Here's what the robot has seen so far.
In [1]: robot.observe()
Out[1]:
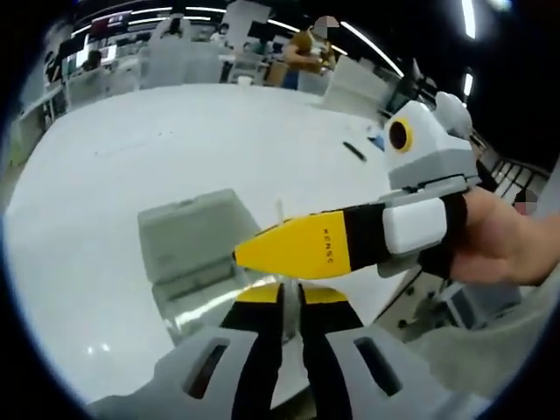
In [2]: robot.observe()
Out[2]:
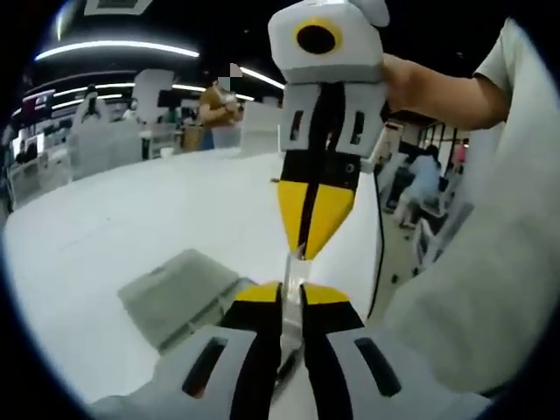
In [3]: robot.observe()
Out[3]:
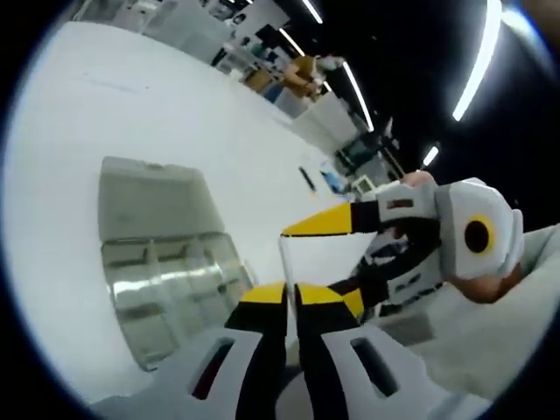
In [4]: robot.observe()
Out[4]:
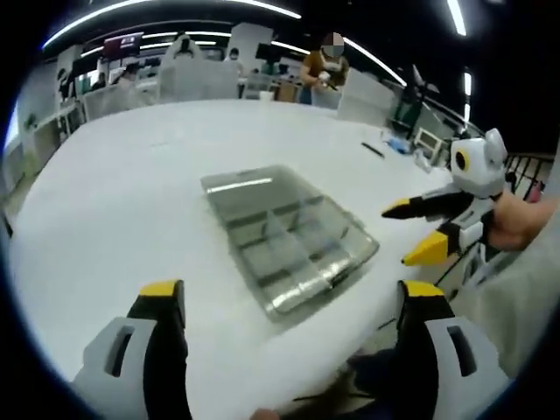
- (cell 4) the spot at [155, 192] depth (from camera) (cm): 26.7
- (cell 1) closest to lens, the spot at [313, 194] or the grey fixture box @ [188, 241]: grey fixture box @ [188, 241]
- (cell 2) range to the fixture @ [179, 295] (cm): 21.0
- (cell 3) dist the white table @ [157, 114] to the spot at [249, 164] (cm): 27.1
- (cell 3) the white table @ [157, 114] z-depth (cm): 29.1
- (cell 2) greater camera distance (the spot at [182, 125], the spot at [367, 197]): spot at [182, 125]
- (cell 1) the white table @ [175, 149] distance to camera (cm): 37.0
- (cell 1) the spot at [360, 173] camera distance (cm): 55.5
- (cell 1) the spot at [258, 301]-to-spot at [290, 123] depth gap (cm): 57.0
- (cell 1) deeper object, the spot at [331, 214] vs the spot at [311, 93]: spot at [311, 93]
